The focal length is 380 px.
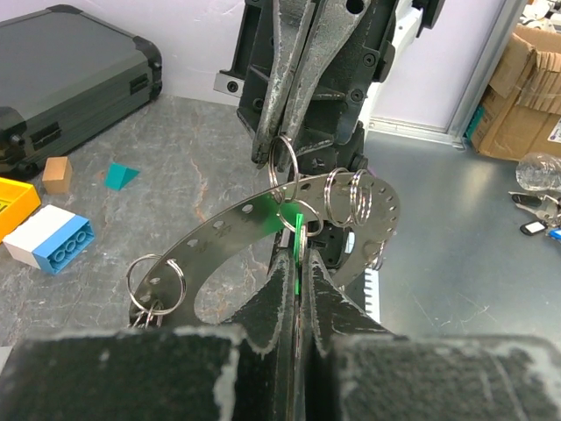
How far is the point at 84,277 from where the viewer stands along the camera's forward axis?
435 mm

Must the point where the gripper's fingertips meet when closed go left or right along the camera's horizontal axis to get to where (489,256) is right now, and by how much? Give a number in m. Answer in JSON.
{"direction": "right", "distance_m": 0.283}

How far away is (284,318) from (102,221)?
47.0 centimetres

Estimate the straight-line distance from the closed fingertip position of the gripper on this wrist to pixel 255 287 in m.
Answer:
0.305

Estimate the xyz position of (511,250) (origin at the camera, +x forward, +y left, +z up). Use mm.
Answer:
(519, -331, -57)

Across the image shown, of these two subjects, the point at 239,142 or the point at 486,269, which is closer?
the point at 486,269

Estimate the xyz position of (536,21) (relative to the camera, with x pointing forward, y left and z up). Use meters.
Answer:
(1.010, -0.717, 0.531)

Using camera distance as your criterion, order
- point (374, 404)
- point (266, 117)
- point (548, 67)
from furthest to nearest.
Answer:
point (548, 67)
point (266, 117)
point (374, 404)

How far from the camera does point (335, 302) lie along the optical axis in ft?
0.306

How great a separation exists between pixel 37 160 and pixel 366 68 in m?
0.510

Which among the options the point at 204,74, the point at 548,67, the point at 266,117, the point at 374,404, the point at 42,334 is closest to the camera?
the point at 374,404

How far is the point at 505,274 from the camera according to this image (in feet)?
1.594

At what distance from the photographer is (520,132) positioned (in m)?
0.619

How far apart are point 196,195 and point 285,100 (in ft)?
1.416

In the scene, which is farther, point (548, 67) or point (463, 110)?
point (463, 110)

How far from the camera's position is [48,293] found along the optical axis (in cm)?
41.7

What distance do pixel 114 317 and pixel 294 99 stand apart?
356mm

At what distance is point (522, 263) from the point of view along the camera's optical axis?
503mm

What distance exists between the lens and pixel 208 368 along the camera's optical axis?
0.106 feet

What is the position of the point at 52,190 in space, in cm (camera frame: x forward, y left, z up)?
(52.1, 30.3, 2.6)

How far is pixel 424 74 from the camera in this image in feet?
2.231

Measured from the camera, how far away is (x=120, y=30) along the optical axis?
0.682 m

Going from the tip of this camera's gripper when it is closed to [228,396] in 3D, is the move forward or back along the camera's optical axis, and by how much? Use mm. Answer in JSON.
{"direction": "back", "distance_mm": 116}

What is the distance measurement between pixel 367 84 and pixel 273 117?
8.2cm

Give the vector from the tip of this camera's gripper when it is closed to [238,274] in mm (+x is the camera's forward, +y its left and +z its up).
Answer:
(305, 56, -57)

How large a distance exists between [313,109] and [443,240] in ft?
1.328

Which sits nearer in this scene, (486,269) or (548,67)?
(486,269)
